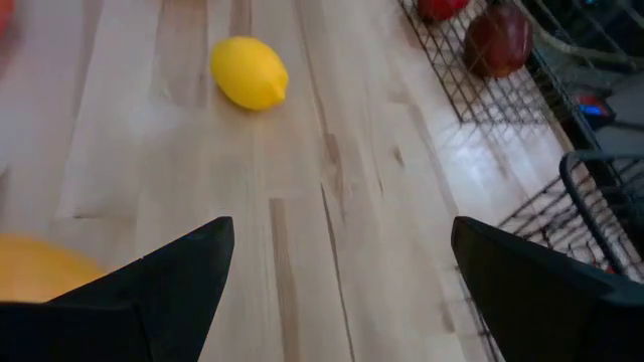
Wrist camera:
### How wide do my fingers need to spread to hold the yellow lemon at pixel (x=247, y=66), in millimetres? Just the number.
50

